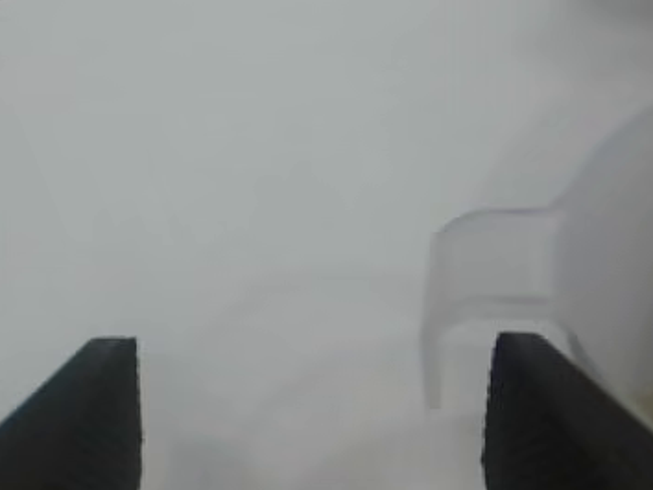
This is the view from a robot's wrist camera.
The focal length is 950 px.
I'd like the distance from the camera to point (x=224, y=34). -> 31 centimeters
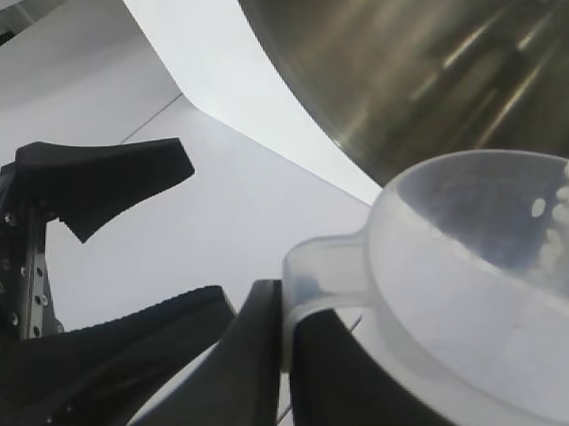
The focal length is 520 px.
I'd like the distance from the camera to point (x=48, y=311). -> 21 centimeters
